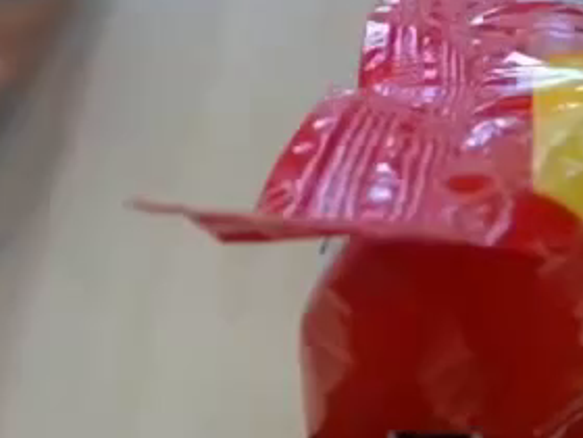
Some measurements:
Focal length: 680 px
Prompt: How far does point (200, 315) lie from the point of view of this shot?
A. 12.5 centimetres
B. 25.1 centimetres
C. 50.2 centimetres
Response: B

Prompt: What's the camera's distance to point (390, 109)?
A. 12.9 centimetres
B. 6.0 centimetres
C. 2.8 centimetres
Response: B

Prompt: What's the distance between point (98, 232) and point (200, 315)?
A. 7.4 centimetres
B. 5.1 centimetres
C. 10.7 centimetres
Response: B

